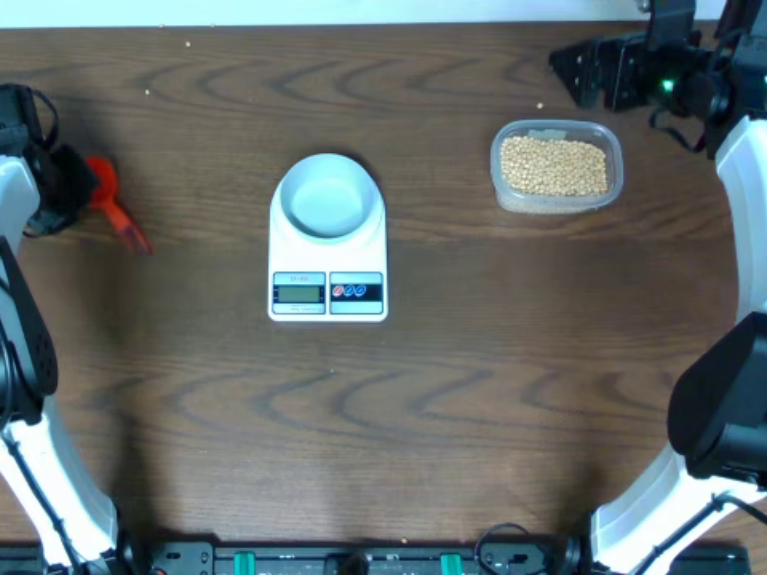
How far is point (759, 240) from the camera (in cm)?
50.1
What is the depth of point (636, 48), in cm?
68.0
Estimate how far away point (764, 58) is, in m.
0.587
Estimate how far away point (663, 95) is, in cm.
67.4
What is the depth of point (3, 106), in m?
0.759
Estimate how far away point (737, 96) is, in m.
0.551
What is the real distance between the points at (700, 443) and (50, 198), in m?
0.660
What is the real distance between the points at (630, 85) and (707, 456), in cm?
37.3
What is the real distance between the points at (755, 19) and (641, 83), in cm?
11.8
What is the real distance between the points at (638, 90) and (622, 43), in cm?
5.0
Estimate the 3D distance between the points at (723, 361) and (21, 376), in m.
0.480
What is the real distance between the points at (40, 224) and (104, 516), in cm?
37.4
